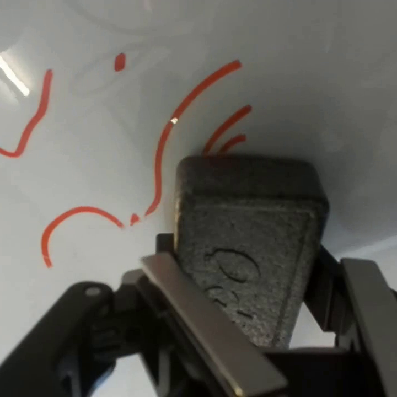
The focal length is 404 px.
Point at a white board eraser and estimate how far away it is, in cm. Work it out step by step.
Pixel: (250, 238)
Edge pixels: (174, 248), (318, 253)
Size in pixels = sqrt((318 - 174)^2 + (253 - 248)^2) = 144 px
Real size ≈ 4.9 cm
Depth = focal length * real size / size in pixels = 404 * 4.9 / 144 = 13.7 cm
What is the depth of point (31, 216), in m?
0.185
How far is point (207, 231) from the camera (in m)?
0.137
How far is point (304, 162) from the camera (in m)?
0.149
